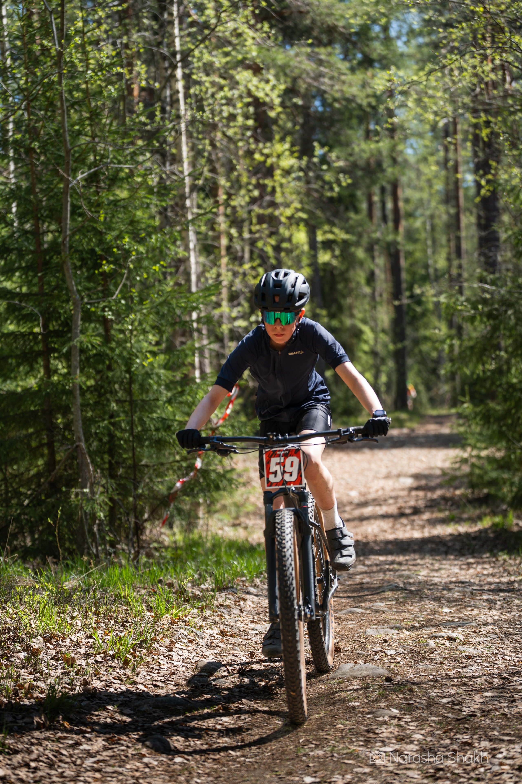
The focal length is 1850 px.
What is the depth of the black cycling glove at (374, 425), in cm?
673.0
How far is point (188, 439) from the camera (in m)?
6.697
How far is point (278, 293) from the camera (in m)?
6.765
